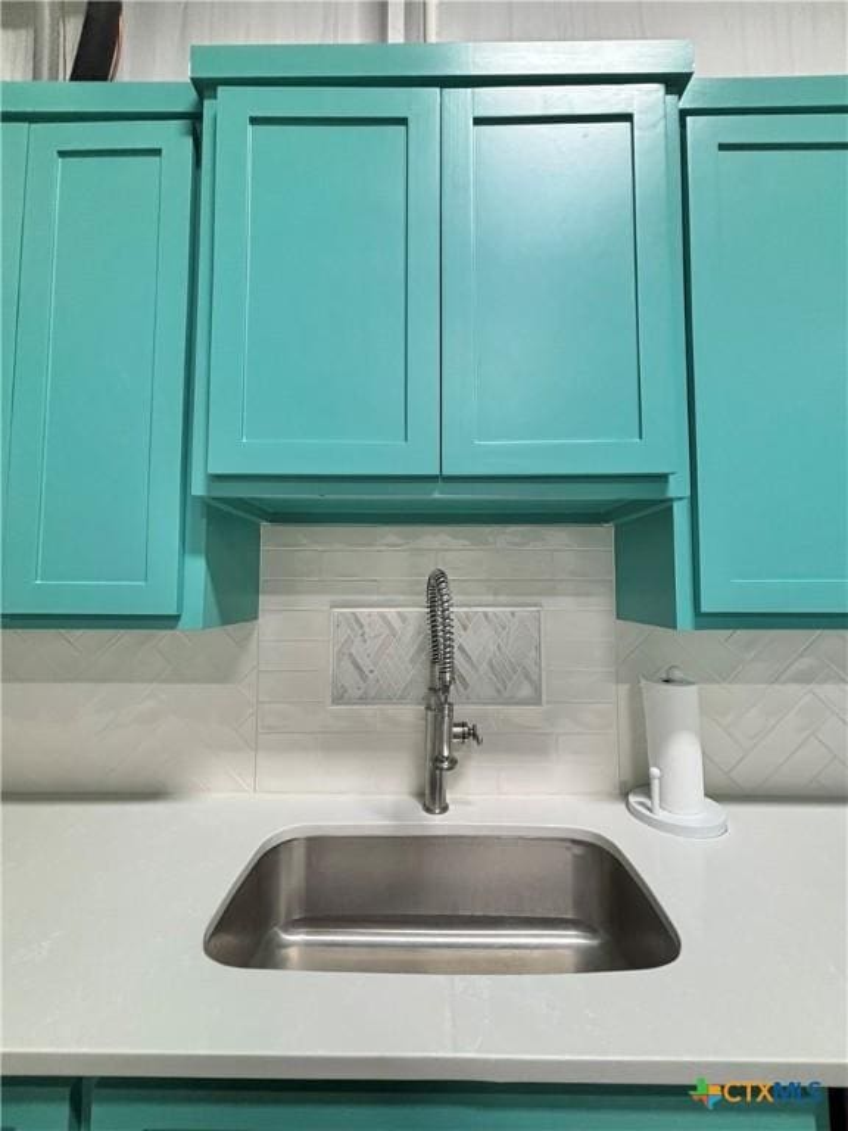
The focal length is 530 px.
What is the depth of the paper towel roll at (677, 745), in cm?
101.9
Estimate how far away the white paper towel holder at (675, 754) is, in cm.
101.7
